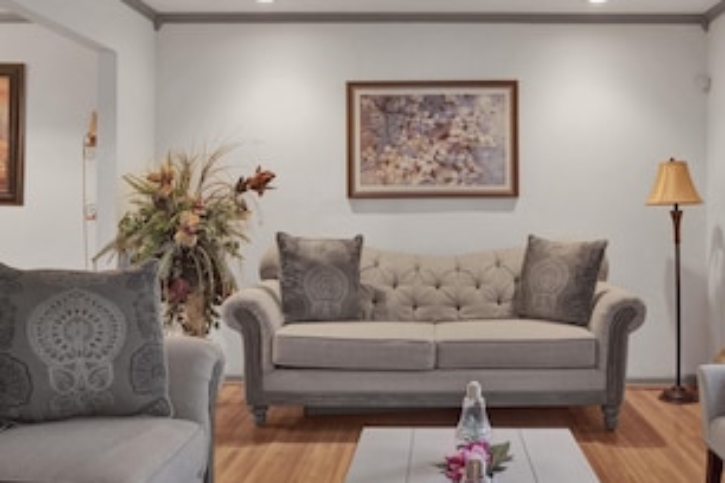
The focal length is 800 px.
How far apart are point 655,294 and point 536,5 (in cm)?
211

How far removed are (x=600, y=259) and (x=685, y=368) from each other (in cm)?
134

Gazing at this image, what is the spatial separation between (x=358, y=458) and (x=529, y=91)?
137 inches

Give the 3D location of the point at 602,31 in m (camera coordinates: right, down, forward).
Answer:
(1.65, -1.44, 5.28)

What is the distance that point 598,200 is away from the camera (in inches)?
209

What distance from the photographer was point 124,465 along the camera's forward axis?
2.18 meters

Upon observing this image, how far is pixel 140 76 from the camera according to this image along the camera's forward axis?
210 inches

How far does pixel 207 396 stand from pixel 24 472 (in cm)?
71

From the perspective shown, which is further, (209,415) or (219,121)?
(219,121)

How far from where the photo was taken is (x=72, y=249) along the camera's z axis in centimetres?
586

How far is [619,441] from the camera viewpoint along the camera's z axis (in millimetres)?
4033

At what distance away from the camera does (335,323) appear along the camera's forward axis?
4644 mm

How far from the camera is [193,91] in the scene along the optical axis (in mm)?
5548

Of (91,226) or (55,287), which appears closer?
(55,287)

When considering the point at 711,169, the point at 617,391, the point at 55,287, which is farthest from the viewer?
the point at 711,169

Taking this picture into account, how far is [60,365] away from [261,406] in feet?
6.38

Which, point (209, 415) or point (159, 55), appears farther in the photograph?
point (159, 55)

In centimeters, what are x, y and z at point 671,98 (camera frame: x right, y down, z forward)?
(212, -98, 525)

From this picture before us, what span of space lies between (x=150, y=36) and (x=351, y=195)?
67.8 inches

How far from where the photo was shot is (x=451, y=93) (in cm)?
536

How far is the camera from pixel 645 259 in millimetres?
5297

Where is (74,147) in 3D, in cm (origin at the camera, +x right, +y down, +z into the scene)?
(-203, -67, 586)

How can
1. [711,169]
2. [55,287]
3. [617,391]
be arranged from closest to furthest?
[55,287] < [617,391] < [711,169]
